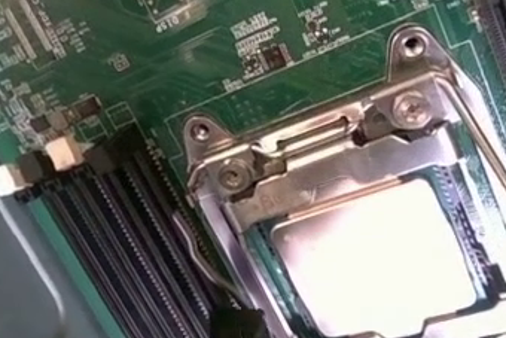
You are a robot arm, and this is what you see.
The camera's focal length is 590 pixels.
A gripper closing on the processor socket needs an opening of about 1.7 inches.
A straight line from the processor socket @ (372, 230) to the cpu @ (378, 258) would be 0.3 inches long.
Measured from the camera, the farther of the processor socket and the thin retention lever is the thin retention lever.
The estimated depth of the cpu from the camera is 5.8 inches.
